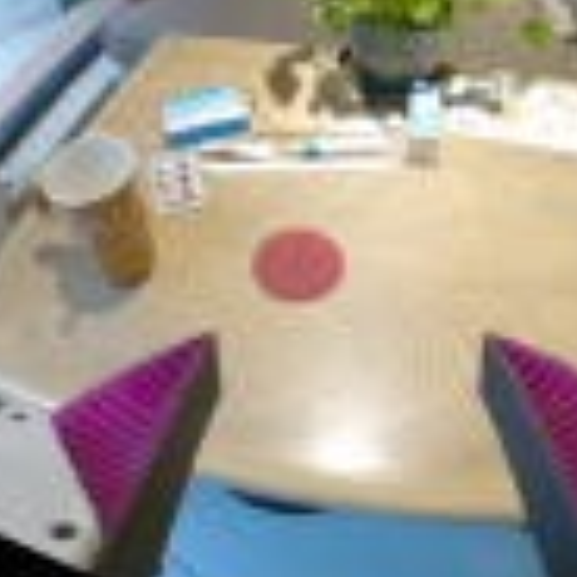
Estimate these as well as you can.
the spot at pixel (3,366) distance to camera = 48.2 cm.
direct distance the spot at pixel (15,116)–the spot at pixel (385,279) = 110.8 cm.
distance from camera to the spot at pixel (103,435) = 10.8 cm.
shallower of the spot at pixel (15,116) and the spot at pixel (385,279) = The spot at pixel (385,279).
range to the spot at pixel (548,9) = 119.1 cm.
Euclidean the spot at pixel (348,567)–the spot at pixel (498,185) = 89.1 cm.
